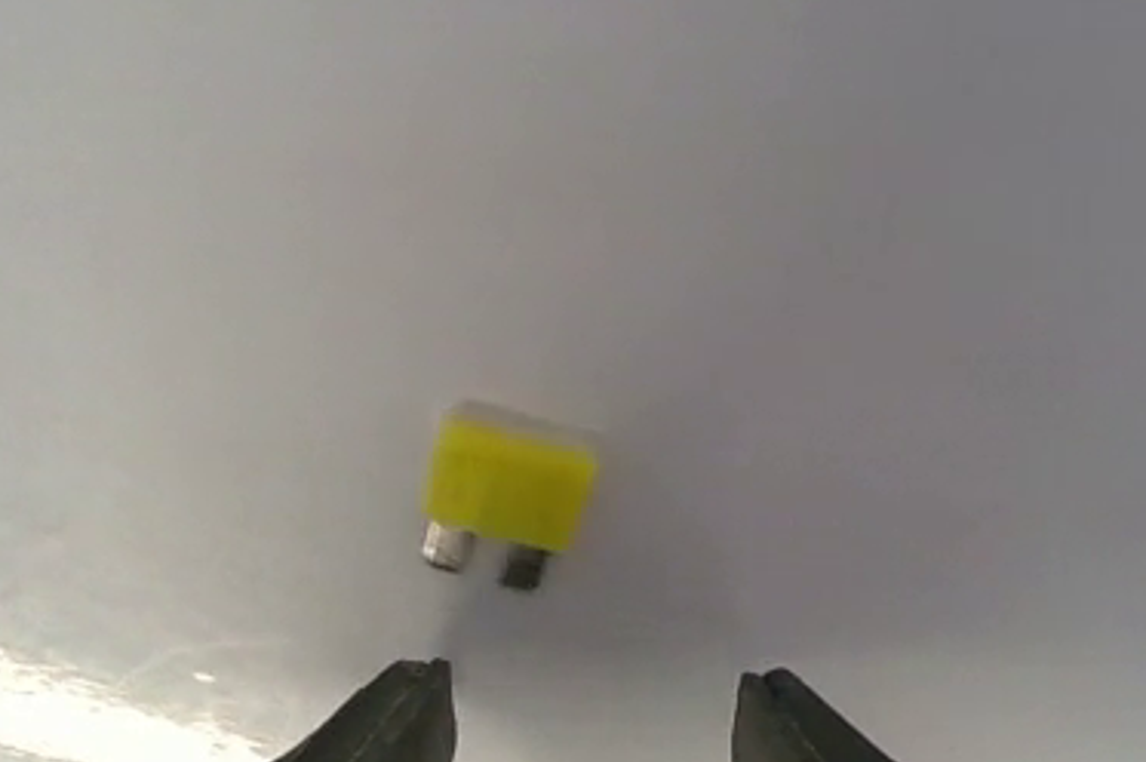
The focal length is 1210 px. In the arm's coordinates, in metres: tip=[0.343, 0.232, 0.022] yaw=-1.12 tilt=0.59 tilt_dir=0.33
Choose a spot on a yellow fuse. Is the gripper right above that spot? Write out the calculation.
Yellow fuse: pixel (514, 474)
Where the gripper would land: (565, 665)
Gap right in the image ≈ -0.006 m
Gap up in the image ≈ 0.026 m
Image right, in the arm's axes = (cos(yaw), sin(yaw)) = (cos(-1.12), sin(-1.12)) = (0.436, -0.900)
Image up, in the arm's axes = (-sin(yaw), cos(yaw)) = (0.900, 0.436)
Move = gap right × image right + gap up × image up = -0.006 × (0.436, -0.900) + 0.026 × (0.900, 0.436) = (0.021, 0.017) m
Target = tip + move = (0.343, 0.232) + (0.021, 0.017) = (0.364, 0.249) m
Length of the move = √(0.021² + 0.017²) = 0.027 m
Lined up (within 0.02 m)? 0.027 ≥ 0.02, so no
